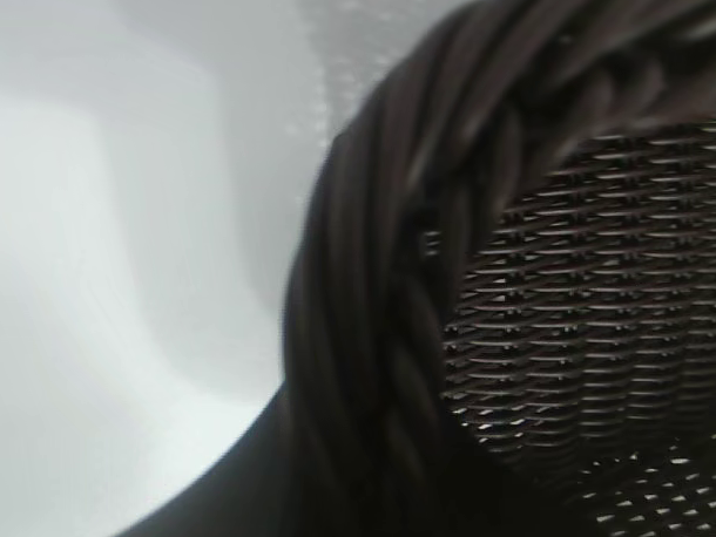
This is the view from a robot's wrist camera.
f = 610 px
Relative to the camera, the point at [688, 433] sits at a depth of 20.8 cm.
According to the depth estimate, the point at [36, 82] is 16.6 cm from the camera.
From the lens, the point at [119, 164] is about 17.6 cm away.
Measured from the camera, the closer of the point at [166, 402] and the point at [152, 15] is the point at [152, 15].
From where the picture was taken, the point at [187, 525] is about 6.2 cm away.
